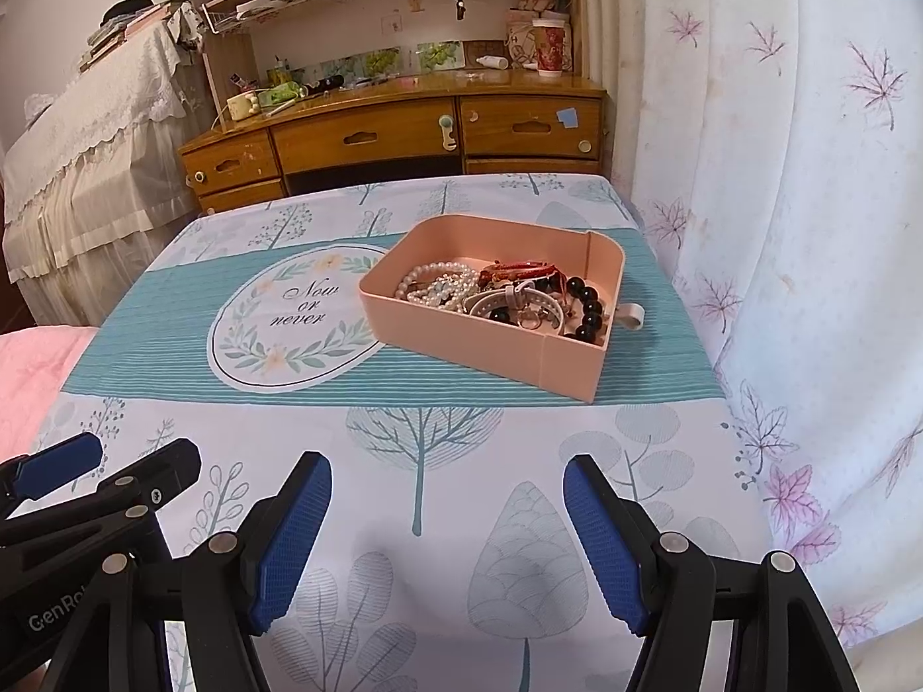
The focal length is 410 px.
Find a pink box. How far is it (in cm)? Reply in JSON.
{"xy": [548, 361], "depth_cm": 24.2}
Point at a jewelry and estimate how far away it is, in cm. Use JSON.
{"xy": [446, 284], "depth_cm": 31.9}
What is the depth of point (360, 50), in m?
1.131
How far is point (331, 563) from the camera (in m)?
0.196
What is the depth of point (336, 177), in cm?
98.3
